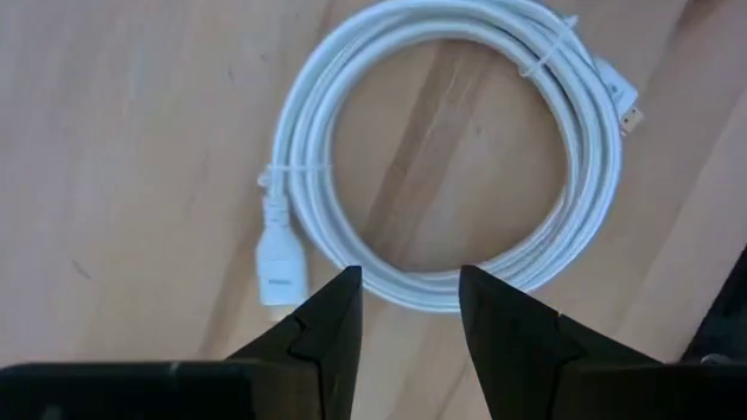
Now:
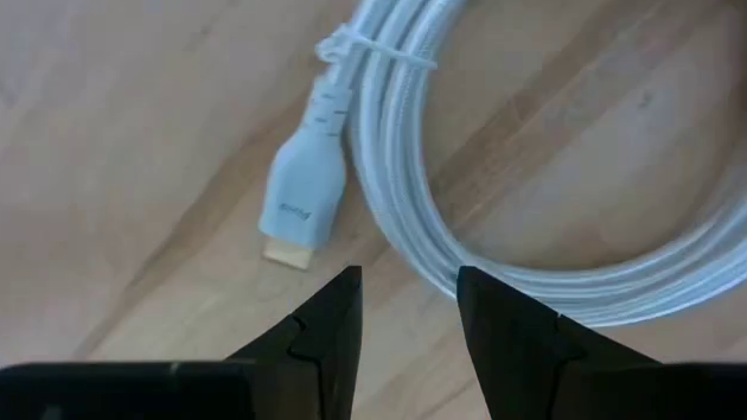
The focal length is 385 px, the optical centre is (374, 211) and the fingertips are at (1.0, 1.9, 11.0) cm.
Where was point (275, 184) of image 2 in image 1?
[262, 269]
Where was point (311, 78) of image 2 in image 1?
[260, 199]
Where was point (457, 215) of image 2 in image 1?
[392, 249]
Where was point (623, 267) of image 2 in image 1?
[526, 240]
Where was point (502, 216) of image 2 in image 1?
[423, 238]
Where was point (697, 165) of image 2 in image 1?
[536, 156]
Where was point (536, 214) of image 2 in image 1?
[445, 227]
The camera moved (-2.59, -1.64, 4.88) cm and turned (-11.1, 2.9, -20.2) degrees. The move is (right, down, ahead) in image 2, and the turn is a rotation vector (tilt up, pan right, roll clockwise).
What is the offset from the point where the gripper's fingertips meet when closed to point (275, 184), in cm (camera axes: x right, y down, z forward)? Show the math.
In image 1: (262, 269)
Lens distortion: small
With the camera's turn undone = (262, 269) rotated by (11.1, -2.9, 20.2) degrees = (241, 150)
Disparity in x = 241 − 275 = -34 px
Pixels from centre = 241 − 374 = -133 px
Depth = (focal length × move right − pixels from centre × move ahead) ÷ disparity = (385 × (-2.59) − (-133) × 4.88) ÷ (-34) = (-997.15 − (-649.04)) ÷ (-34) = -348.11 ÷ (-34) = 10.2 cm
Right of the camera = (x − centre x) × depth ÷ focal length = (275 − 374) × 10.2 ÷ 385 = -2.6 cm
Down from the camera = (y − centre y) × depth ÷ focal length = (184 − 211) × 10.2 ÷ 385 = -0.7 cm
From the fingertips = (right, down, depth) − fingertips = (-2.6, -0.7, 10.2) − (1.0, 1.9, 11.0) = (-3.6, -2.6, -0.8) cm
Between the fingers? no
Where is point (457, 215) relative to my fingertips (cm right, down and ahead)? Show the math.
In image 1: (392, 249)
Lens distortion: small
With the camera's turn undone = (392, 249) rotated by (11.1, -2.9, 20.2) degrees = (372, 176)
Disparity in x = 372 − 457 = -85 px
Pixels from centre = 372 − 374 = -2 px
Depth = (focal length × move right − pixels from centre × move ahead) ÷ disparity = (385 × (-2.59) − (-2) × 4.88) ÷ (-85) = (-997.15 − (-9.76)) ÷ (-85) = -987.39 ÷ (-85) = 11.6 cm
Right of the camera = (x − centre x) × depth ÷ focal length = (457 − 374) × 11.6 ÷ 385 = 2.5 cm
Down from the camera = (y − centre y) × depth ÷ focal length = (215 − 211) × 11.6 ÷ 385 = 0.1 cm
From the fingertips = (right, down, depth) − fingertips = (2.5, 0.1, 11.6) − (1.0, 1.9, 11.0) = (1.5, -1.8, 0.6) cm
Between the fingers? maybe
